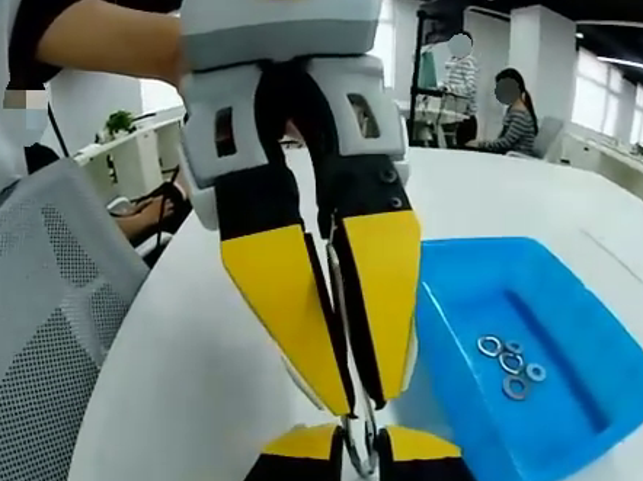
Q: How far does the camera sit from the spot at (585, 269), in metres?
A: About 0.253 m.
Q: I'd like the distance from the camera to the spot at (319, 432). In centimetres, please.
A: About 8.9 cm.
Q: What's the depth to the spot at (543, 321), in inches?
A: About 7.2 in.
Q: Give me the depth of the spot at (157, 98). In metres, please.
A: About 3.776 m.
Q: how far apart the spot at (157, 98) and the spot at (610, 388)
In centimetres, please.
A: About 506.8 cm.
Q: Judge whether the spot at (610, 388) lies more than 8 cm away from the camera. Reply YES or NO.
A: YES.
